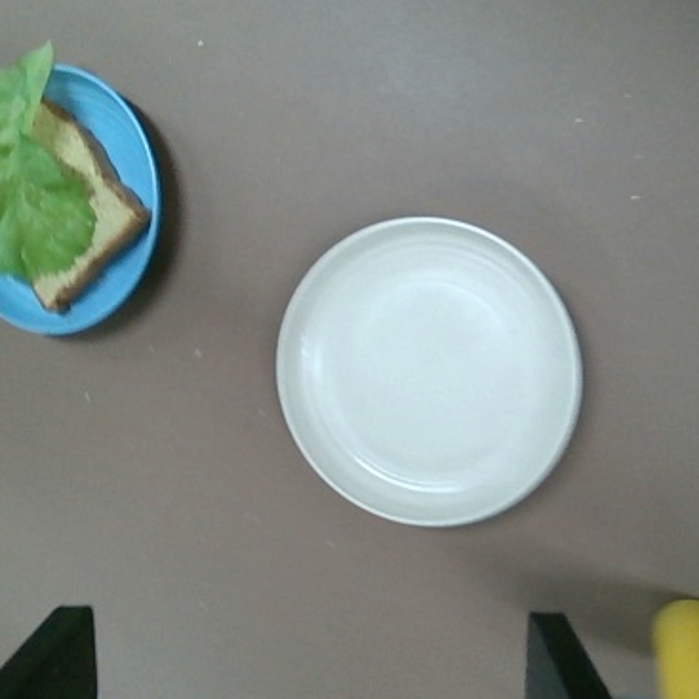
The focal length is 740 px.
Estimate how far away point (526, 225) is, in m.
0.47
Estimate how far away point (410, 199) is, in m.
0.49
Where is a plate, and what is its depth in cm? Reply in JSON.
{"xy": [431, 360], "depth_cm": 49.1}
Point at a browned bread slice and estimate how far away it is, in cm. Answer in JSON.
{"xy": [122, 218], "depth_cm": 53.5}
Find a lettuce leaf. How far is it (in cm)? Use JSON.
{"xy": [8, 193], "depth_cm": 54.7}
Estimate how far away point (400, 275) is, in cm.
48.7
